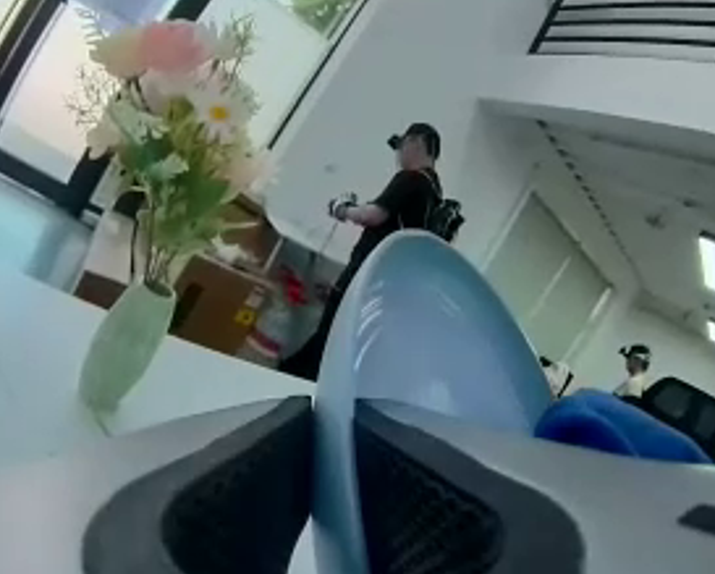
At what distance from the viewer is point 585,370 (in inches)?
209.88

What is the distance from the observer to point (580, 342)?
5.49 meters

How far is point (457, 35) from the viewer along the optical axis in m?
2.49

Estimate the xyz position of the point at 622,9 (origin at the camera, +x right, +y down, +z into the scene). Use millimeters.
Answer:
(2065, -1964, 2222)

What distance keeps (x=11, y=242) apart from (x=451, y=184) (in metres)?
2.93

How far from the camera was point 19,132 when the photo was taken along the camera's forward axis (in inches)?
67.24

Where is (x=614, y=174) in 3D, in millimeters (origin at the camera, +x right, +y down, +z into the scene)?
(2345, -926, 3172)

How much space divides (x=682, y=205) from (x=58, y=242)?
451.8 centimetres

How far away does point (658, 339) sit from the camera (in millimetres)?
4767

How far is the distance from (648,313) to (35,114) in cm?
685.3

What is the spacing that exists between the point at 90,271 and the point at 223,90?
1.51 metres

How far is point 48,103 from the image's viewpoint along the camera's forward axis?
172.0cm

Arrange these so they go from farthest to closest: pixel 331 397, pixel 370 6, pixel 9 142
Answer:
pixel 370 6 > pixel 9 142 > pixel 331 397

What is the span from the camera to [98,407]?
1.023ft

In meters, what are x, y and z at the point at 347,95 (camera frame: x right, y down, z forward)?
(-0.054, -1.234, 2.350)

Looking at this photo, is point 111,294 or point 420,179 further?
point 420,179

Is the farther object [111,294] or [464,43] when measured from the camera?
[464,43]

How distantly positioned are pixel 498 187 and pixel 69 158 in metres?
3.29

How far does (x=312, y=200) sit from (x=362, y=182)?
38.6 centimetres

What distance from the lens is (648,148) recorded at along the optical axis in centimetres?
247.7

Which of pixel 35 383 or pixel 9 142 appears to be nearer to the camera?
pixel 35 383

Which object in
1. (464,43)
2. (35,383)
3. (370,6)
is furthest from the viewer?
(464,43)

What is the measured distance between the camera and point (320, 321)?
2.25 metres
